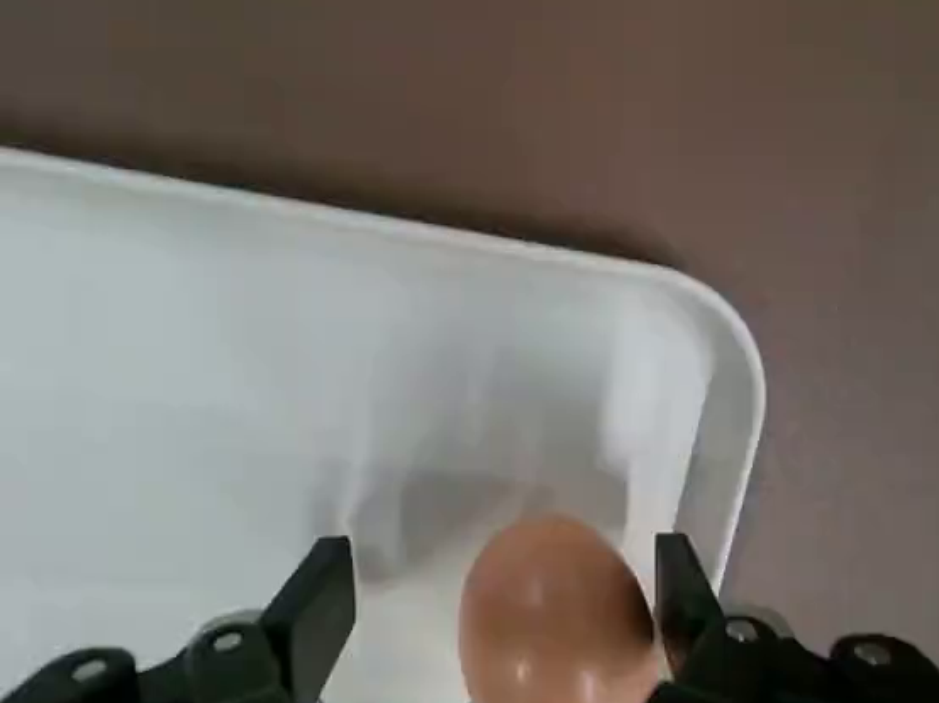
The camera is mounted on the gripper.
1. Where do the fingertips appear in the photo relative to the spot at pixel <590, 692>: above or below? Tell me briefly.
In the photo, the fingertips are above the spot at pixel <590, 692>.
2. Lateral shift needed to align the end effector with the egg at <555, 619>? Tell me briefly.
Roughly 1.1 centimeters to the right.
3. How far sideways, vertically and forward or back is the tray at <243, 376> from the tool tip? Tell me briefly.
The tray at <243, 376> is 6.0 centimeters to the left, 4.2 centimeters up and 0.2 centimeters back.
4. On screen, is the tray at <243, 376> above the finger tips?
Yes.
